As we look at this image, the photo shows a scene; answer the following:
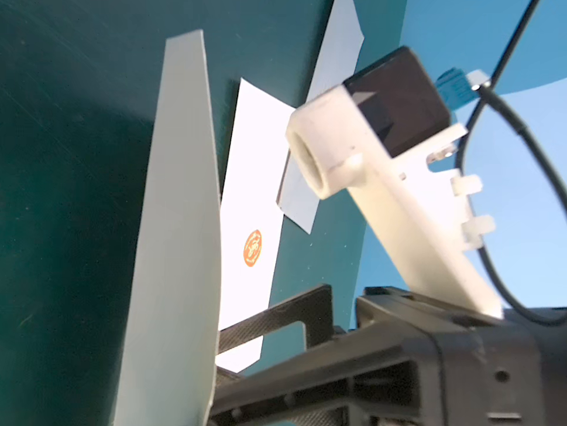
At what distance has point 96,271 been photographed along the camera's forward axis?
18.3cm

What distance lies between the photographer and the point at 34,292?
153 mm

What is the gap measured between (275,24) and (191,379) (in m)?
0.264

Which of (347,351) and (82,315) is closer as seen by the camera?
(347,351)

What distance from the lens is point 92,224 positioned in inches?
6.86

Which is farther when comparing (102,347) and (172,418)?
(102,347)

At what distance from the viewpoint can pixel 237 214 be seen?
29.6 centimetres

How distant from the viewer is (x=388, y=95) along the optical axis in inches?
5.64

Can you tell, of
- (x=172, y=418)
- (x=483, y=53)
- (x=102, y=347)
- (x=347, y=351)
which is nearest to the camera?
(x=172, y=418)

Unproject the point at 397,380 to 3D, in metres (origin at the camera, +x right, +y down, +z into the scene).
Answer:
(0.029, 0.042, 0.116)

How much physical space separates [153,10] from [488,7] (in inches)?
21.89

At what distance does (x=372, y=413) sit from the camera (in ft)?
0.374

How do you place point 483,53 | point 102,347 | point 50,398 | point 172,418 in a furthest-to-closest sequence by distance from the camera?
1. point 483,53
2. point 102,347
3. point 50,398
4. point 172,418

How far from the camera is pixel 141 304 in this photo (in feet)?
0.326

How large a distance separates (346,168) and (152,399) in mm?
88

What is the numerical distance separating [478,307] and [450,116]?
0.190ft

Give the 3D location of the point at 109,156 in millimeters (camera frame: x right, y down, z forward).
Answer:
(-85, -25, 177)

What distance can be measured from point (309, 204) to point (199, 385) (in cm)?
33.8

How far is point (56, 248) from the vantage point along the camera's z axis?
15.9cm

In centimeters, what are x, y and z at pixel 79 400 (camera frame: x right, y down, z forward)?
(-10.7, 9.2, 18.8)

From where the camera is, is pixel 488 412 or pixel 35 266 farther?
pixel 35 266

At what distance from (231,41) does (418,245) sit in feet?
0.566

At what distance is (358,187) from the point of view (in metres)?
0.146
